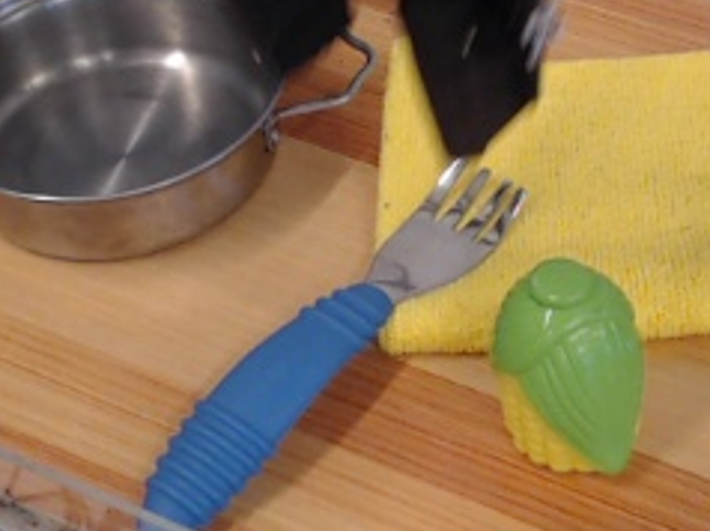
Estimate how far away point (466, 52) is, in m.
0.355
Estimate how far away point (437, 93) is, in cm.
36.6
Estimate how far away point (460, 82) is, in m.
0.359
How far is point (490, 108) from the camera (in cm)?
38.5
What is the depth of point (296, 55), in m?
0.419
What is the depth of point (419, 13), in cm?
35.0
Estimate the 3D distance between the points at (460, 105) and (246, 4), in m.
0.065
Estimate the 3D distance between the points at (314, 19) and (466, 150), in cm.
6.3
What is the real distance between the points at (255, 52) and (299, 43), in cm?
1.1
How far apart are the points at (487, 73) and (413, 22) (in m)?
0.031
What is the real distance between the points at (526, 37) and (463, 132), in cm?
3.0
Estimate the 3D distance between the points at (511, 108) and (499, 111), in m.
0.004
